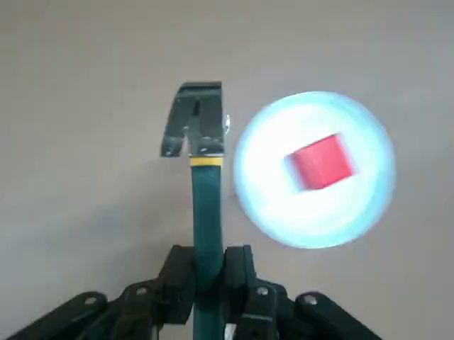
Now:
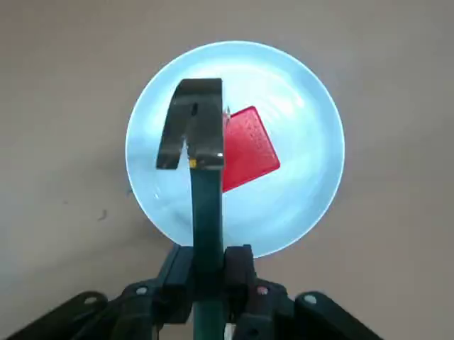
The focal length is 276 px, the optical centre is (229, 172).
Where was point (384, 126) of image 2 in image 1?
[414, 151]
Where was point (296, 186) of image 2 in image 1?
[357, 193]
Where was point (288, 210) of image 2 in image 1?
[353, 211]
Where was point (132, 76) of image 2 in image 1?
[239, 112]
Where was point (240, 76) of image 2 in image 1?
[316, 114]
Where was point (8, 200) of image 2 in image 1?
[134, 204]
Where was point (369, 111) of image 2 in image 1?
[402, 140]
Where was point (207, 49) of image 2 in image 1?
[297, 95]
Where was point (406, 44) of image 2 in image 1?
[422, 97]
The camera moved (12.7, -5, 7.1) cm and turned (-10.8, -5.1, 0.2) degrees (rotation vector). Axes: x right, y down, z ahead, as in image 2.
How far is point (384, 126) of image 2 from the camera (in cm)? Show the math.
Match in image 1: (414, 151)
Lens distortion: small
Without the rotation = (414, 151) rotated by (10.8, 5.1, -0.2) degrees = (459, 93)
Parallax in x = 459 - 384 = 75 px
Pixels from centre = 459 - 229 = 230 px
Depth = (focal length * move right - pixels from centre * move ahead) / parallax = (276 * 12.7 - 230 * 7.1) / 75 = (3505.2 - 1633) / 75 = 1872.2 / 75 = 25.0 cm
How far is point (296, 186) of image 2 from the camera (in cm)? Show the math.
Match in image 1: (357, 193)
Lens distortion: small
Without the rotation = (357, 193) rotated by (10.8, 5.1, -0.2) degrees = (389, 140)
Parallax in x = 389 - 296 = 93 px
Pixels from centre = 389 - 229 = 160 px
Depth = (focal length * move right - pixels from centre * move ahead) / parallax = (276 * 12.7 - 160 * 7.1) / 93 = (3505.2 - 1136) / 93 = 2369.2 / 93 = 25.5 cm
